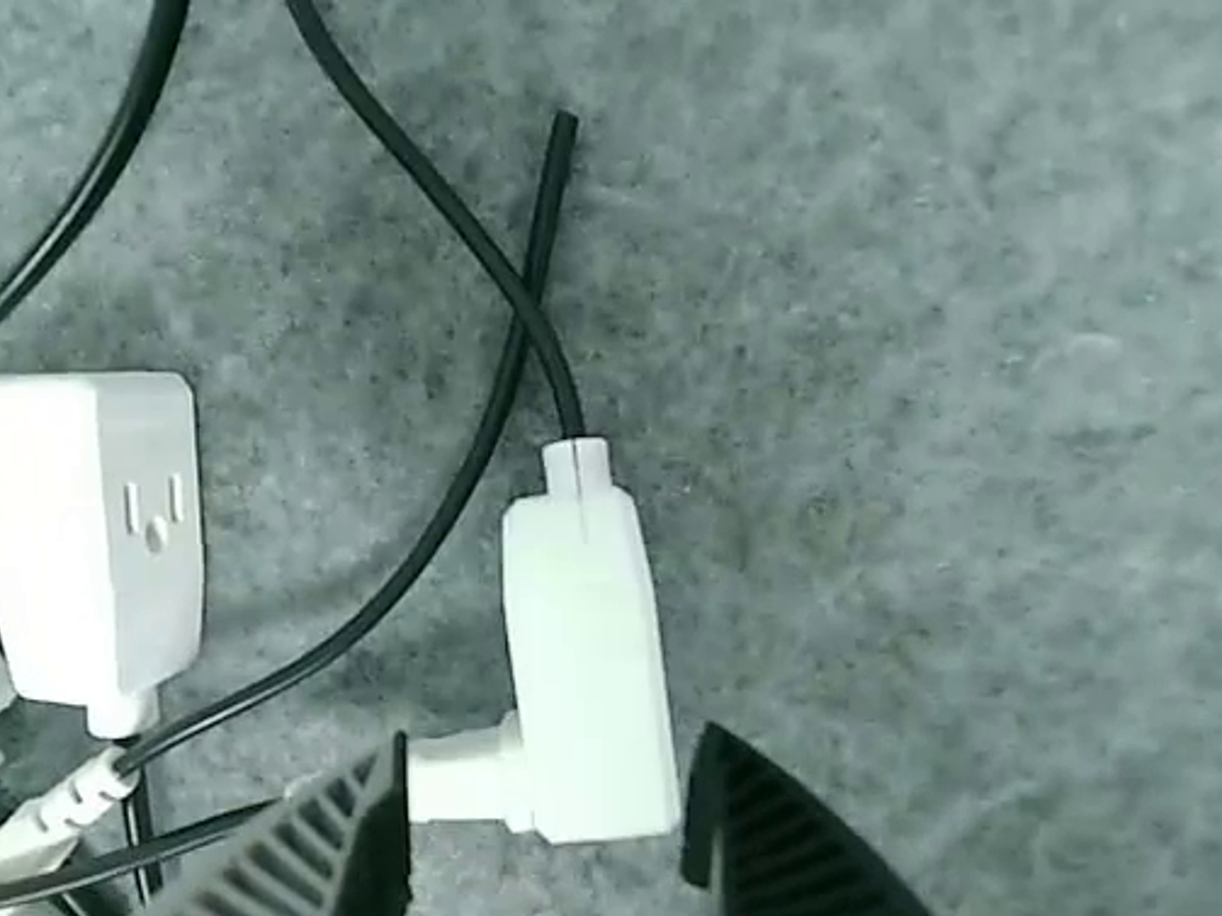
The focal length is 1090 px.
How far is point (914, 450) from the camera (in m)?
0.17
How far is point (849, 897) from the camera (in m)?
0.10
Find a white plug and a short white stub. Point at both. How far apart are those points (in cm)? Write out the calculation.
White plug: pixel (589, 632), depth ≈ 15.2 cm
Short white stub: pixel (457, 778), depth ≈ 15.9 cm
Gap across the image ≈ 2.9 cm
Depth gap = 15.9 - 15.2 = 0.7 cm
Distance = √(gap across the image² + depth gap²) = √(2.9² + 0.7²) = 3.0 cm
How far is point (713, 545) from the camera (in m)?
0.18
